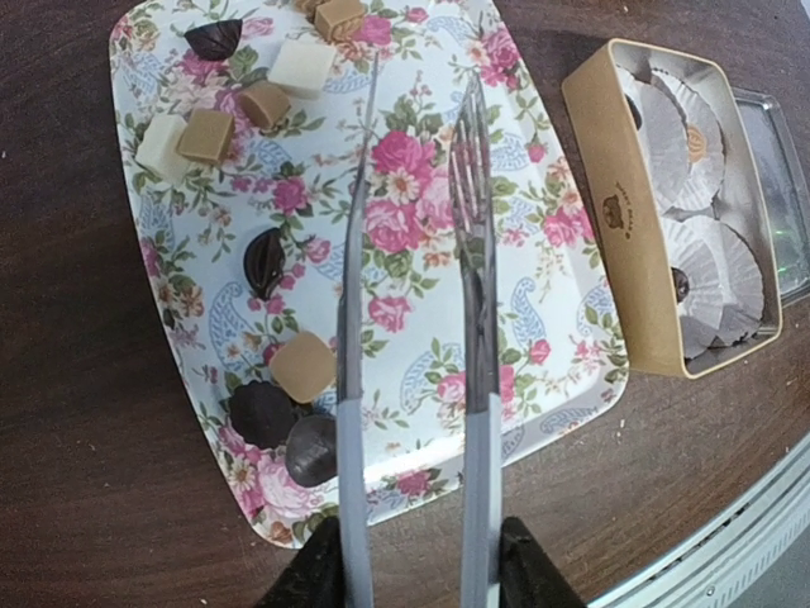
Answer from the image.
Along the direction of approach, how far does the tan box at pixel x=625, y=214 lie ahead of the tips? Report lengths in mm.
148 millimeters
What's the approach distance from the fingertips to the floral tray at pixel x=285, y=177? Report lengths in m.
0.135 meters
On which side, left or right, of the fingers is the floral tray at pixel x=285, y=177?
Left
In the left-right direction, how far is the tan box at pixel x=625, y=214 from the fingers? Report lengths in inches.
Right 4.3 inches
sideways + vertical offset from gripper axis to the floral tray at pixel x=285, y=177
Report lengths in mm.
Left 65 millimeters, then up 68 millimeters
